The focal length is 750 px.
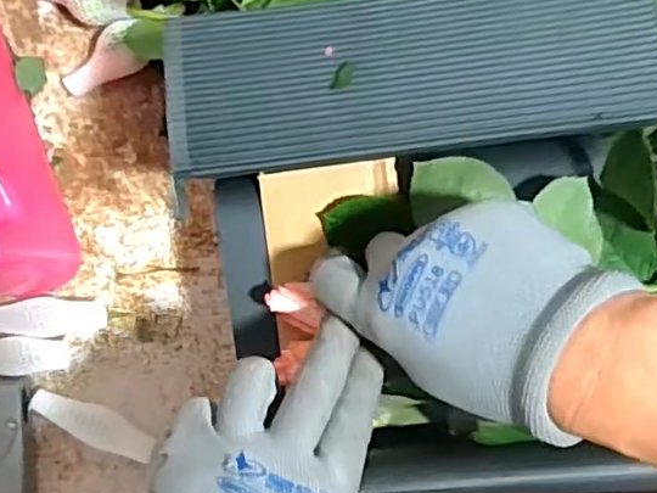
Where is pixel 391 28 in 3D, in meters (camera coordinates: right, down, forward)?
(0.026, -0.094, 0.343)

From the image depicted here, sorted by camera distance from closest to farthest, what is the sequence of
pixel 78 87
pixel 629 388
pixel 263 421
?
pixel 629 388
pixel 263 421
pixel 78 87

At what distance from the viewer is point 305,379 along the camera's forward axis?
0.33m

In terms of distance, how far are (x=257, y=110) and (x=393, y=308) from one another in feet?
0.35

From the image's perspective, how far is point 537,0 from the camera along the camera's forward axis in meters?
0.34

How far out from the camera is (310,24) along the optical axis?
13.64 inches

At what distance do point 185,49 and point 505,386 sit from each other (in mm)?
203

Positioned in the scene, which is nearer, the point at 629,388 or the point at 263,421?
the point at 629,388

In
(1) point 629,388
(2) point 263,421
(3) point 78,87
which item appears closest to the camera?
(1) point 629,388

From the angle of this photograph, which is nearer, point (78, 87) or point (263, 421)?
point (263, 421)

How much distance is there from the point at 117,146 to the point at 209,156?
0.628 ft

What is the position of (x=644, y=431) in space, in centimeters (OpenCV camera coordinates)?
(11.4, 6.8, 27.8)

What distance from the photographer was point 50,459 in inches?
20.15

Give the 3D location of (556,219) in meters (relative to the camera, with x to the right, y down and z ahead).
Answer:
(0.113, -0.012, 0.391)

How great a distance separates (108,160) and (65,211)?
0.05 meters

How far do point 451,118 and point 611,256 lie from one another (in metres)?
0.13

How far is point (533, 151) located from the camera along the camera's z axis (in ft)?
1.37

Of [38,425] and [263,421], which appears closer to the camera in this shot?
[263,421]

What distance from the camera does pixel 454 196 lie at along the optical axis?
390mm

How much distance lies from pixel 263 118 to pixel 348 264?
0.251ft

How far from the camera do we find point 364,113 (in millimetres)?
340

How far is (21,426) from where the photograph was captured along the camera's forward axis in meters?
0.49

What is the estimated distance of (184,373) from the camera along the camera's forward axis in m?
0.51
